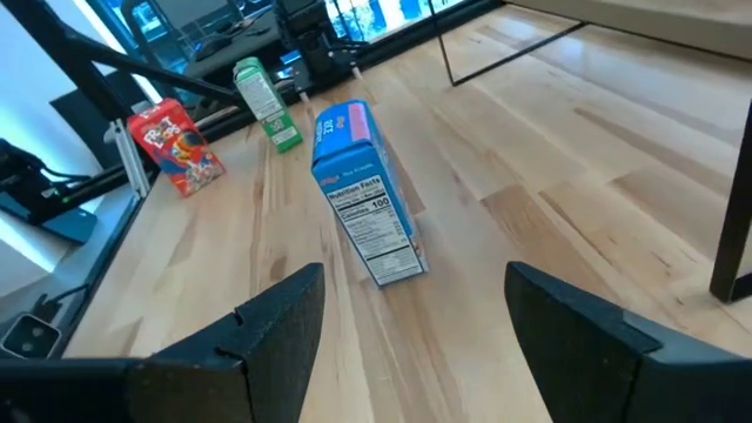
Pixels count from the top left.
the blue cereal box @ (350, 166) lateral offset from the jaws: left 3.0 cm
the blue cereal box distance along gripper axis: 13.1 cm
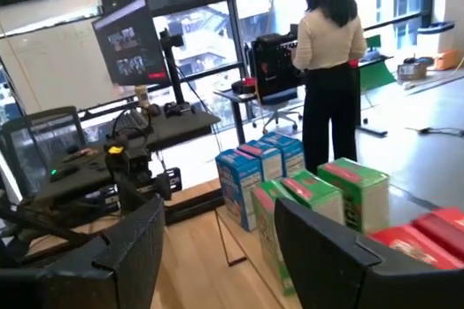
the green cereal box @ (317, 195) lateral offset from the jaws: right 12.7 cm
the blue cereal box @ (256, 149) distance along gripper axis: 35.6 cm
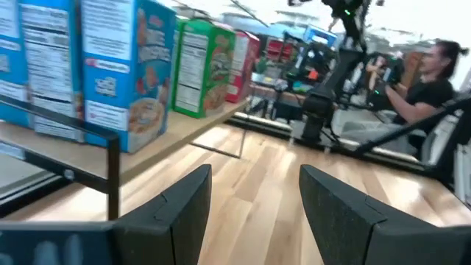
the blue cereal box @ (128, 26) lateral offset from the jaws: left 8.5 cm
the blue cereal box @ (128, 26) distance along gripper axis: 8.1 cm
